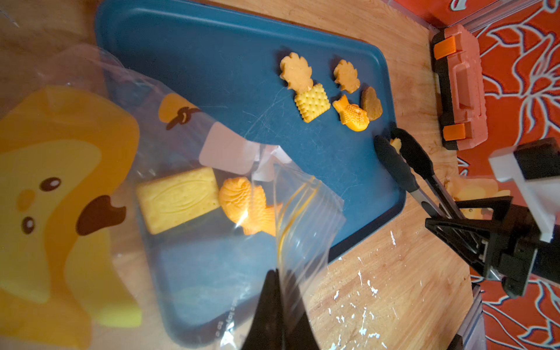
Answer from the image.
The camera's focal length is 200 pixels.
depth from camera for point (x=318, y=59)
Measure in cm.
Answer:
26.2
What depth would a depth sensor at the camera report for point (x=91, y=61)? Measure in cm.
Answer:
13.2
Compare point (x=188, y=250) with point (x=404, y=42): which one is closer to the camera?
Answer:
point (x=188, y=250)
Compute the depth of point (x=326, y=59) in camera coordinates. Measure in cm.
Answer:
27.1
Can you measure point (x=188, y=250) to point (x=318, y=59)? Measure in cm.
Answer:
25.5
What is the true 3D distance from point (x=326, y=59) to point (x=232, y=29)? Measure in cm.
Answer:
13.3
